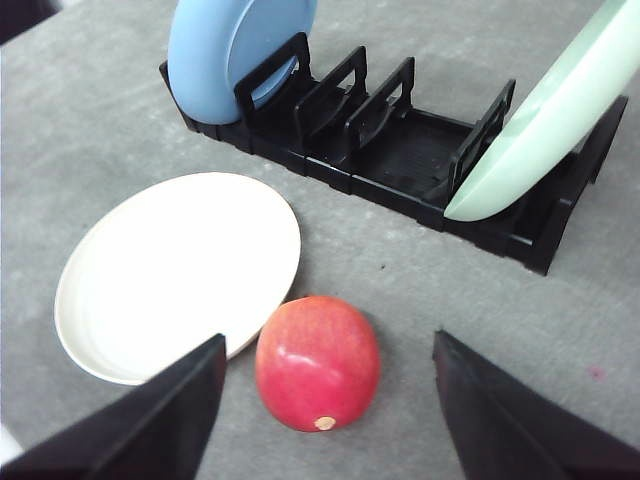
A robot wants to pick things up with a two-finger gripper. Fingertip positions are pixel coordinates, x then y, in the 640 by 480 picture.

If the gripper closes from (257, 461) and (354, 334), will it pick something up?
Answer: No

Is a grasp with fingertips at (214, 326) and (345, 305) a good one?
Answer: No

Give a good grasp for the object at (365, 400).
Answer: [[246, 370], [390, 349]]

